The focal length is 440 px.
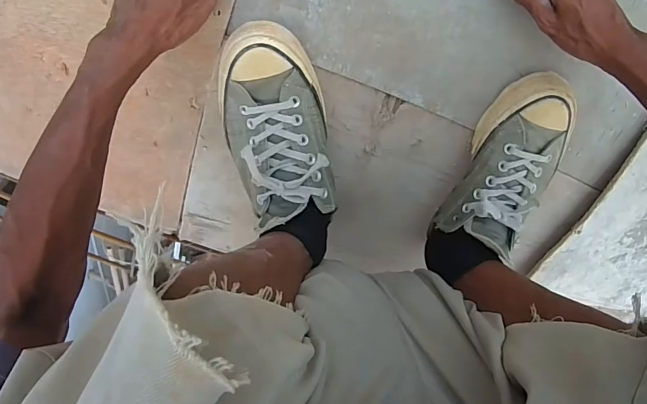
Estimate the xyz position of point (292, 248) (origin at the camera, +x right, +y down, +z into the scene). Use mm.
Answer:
(-27, 41, 383)

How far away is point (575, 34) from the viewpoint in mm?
280

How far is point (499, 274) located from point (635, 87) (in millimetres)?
204

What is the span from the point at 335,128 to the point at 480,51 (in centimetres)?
17.4

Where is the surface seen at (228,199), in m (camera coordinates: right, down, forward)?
(-0.120, -0.003, 0.540)

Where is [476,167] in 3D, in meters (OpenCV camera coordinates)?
(0.154, -0.034, 0.418)

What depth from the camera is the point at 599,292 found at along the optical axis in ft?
1.868

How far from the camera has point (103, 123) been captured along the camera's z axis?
281mm

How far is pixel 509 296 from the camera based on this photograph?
0.341 metres

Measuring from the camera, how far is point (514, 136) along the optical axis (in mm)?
390

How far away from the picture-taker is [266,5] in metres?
0.371

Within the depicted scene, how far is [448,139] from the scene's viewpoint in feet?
1.494

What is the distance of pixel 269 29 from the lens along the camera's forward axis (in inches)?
13.91

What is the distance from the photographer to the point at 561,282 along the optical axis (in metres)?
0.555
